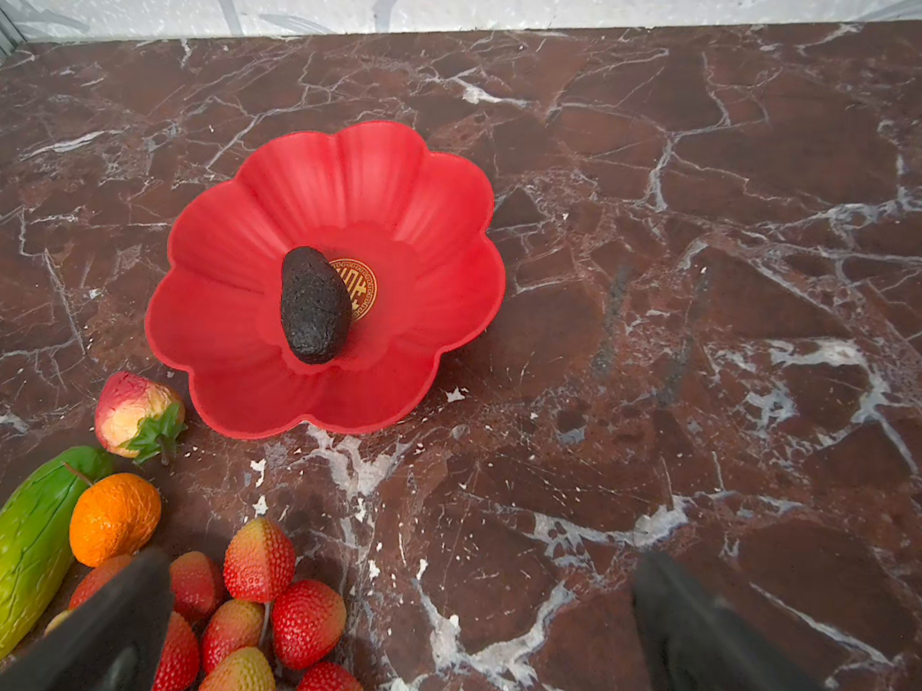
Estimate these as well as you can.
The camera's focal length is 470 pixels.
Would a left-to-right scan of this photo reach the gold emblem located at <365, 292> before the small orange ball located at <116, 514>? No
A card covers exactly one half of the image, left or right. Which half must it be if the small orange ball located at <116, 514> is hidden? Left
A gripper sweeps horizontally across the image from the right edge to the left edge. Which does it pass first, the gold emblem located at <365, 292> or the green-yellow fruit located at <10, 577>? The gold emblem
